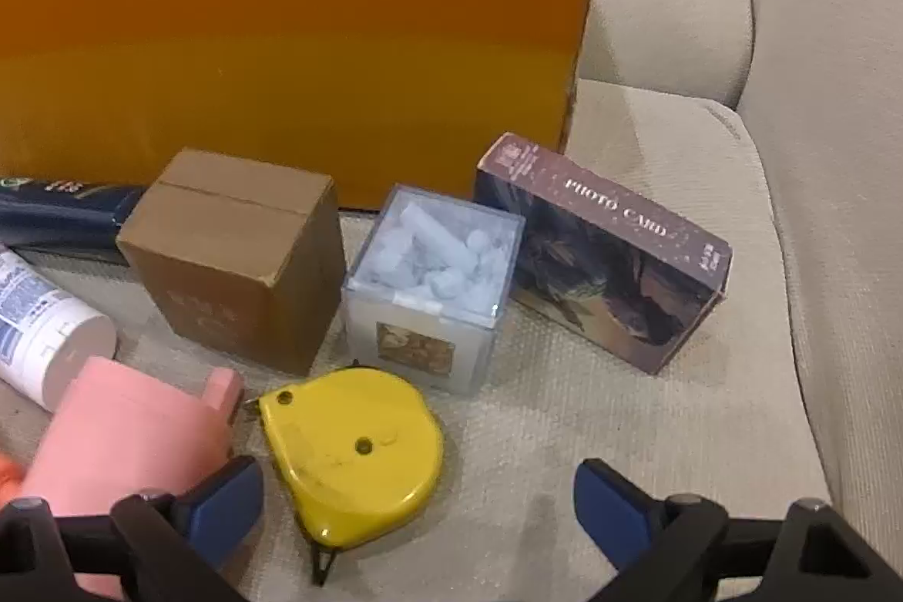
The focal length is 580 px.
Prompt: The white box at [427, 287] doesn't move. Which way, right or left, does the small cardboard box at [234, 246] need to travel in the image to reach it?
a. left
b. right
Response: b. right

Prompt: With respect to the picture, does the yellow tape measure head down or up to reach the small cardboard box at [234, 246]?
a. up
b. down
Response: a. up

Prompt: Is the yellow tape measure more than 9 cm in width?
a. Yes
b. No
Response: b. No

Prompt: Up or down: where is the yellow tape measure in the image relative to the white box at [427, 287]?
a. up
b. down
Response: b. down

